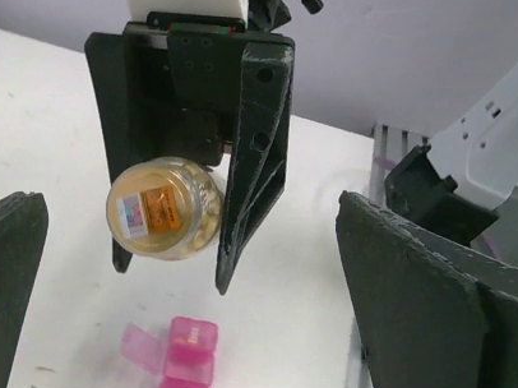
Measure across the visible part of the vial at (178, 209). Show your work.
Physical size ≈ 5.3 cm
Edge pixels: (109, 196), (219, 218)
Size in pixels = √((219 − 109)² + (218 − 196)²) = 112 px
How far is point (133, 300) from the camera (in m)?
0.457
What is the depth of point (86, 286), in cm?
46.4
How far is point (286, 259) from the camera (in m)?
0.519
